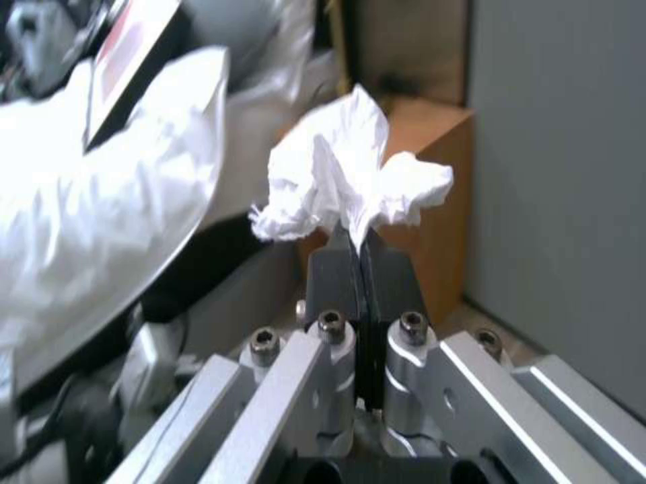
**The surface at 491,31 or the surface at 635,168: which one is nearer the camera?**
the surface at 635,168

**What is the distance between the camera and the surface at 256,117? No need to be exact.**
84 centimetres

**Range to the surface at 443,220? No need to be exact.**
74 centimetres

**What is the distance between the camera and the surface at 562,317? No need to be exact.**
77 centimetres

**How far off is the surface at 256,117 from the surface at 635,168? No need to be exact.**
77 centimetres

